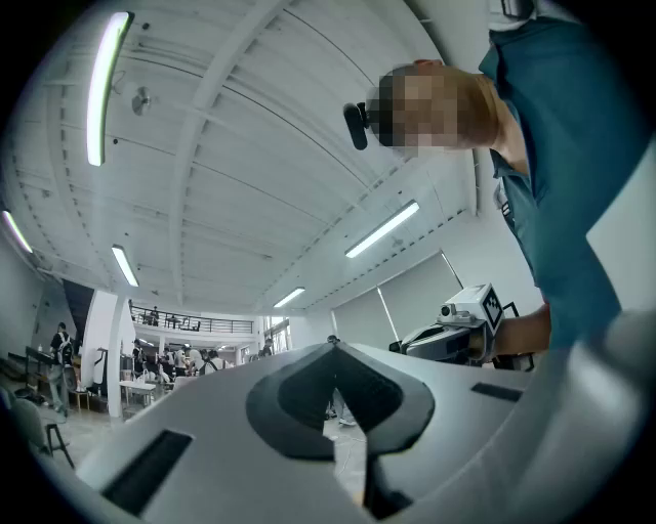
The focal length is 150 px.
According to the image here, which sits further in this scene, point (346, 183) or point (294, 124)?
point (346, 183)

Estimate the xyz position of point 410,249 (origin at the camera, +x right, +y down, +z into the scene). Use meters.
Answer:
(1.788, -0.324, 3.198)

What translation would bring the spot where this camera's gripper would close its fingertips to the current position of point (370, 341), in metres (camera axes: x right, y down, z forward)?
(1.026, 1.921, 3.516)

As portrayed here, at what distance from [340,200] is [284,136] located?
0.950 m

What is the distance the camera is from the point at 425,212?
2.295 meters

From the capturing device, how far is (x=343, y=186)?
1.648 meters

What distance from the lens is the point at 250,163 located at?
1.191 metres

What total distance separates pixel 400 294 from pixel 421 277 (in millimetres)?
613

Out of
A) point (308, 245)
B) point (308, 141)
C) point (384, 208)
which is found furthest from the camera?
point (308, 245)

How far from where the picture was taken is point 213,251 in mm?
2006

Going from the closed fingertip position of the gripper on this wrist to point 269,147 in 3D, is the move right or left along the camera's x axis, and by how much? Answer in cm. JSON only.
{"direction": "left", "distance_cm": 54.0}

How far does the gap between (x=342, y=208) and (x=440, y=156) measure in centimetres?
139.6

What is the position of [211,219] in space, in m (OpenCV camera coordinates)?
(-1.418, -0.534, 1.563)

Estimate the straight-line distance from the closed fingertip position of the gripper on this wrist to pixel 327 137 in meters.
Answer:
1.575

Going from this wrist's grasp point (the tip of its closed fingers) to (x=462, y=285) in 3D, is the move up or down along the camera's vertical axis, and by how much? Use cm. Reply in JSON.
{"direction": "down", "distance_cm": 35.2}

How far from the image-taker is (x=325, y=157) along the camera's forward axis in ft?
4.316

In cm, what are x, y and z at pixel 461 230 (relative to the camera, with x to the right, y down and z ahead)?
(260.2, -65.4, 248.1)

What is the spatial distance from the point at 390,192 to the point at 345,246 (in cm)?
113.5

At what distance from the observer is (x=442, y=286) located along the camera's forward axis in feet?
8.993

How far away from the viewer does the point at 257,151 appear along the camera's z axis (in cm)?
112.4

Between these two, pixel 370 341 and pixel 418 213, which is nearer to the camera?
pixel 418 213

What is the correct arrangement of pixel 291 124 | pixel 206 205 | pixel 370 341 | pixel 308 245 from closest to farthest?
1. pixel 291 124
2. pixel 206 205
3. pixel 308 245
4. pixel 370 341

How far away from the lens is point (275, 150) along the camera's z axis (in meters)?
1.160

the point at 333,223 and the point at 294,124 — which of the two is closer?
the point at 294,124

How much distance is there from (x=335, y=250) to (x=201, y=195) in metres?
2.083

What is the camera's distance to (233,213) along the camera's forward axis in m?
1.591

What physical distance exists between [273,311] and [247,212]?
3.619 m
